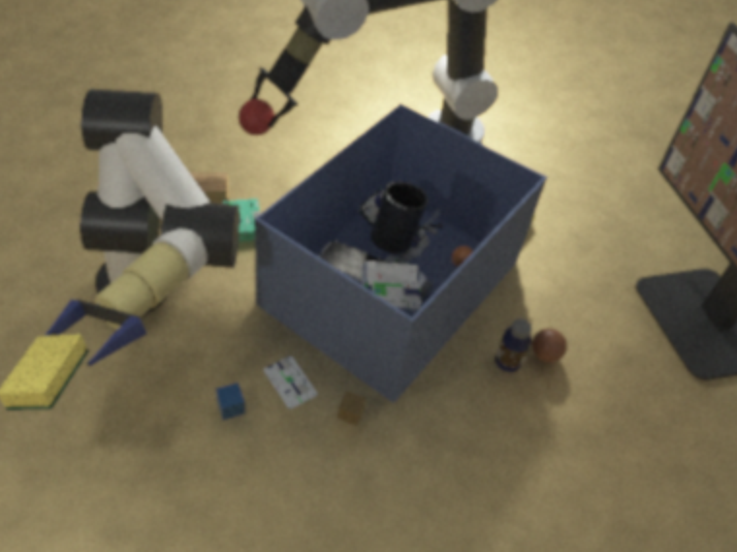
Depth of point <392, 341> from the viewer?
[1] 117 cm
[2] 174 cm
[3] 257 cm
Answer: [1] 117 cm
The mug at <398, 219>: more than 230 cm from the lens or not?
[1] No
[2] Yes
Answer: [1] No
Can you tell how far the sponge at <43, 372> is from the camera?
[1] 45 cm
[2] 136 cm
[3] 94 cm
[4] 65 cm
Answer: [3] 94 cm
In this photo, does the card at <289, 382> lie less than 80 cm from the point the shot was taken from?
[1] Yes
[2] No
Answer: [2] No
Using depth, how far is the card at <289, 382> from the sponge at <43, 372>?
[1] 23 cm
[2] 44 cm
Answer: [2] 44 cm
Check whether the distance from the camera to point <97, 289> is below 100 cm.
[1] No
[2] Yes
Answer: [1] No
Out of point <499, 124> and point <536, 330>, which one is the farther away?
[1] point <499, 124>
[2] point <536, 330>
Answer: [1] point <499, 124>
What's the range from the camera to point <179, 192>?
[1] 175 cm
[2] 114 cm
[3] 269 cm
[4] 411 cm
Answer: [2] 114 cm
